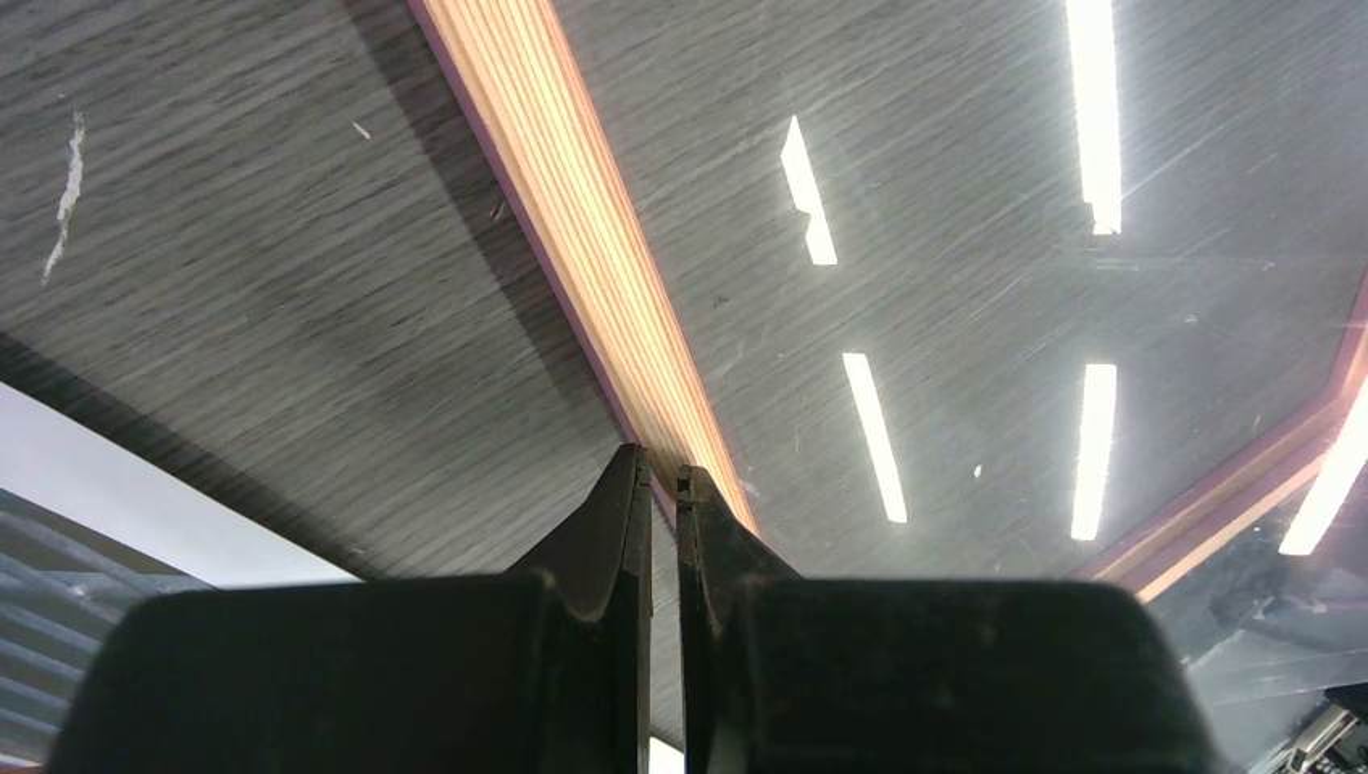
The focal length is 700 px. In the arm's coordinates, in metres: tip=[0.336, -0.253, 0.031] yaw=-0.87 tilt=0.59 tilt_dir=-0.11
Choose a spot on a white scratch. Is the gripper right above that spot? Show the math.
White scratch: at (78, 136)
Spot straight below the gripper: (631, 428)
Offset right in the picture ≈ -0.083 m
Offset up in the picture ≈ 0.072 m
Picture right, in the arm's axes = (cos(yaw), sin(yaw)) = (cos(-0.87), sin(-0.87)) = (0.645, -0.764)
Picture up, in the arm's axes = (-sin(yaw), cos(yaw)) = (0.764, 0.645)
Move = offset right × picture right + offset up × picture up = -0.083 × (0.645, -0.764) + 0.072 × (0.764, 0.645) = (0.001, 0.110) m
New position = tip + move = (0.336, -0.253) + (0.001, 0.110) = (0.337, -0.143) m
Distance to move = √(0.001² + 0.110²) = 0.110 m
Lined up (within 0.02 m)? 0.110 ≥ 0.02, so no
